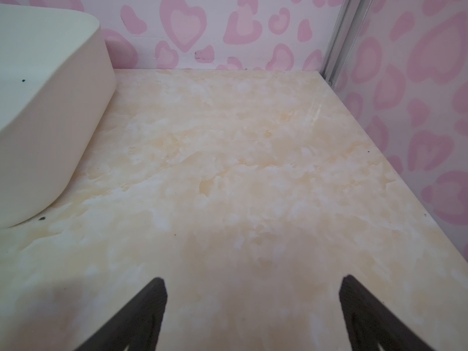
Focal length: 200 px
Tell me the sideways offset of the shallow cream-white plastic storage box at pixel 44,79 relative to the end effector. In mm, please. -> Left: 163 millimetres.
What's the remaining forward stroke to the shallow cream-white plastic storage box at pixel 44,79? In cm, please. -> 10.7 centimetres.
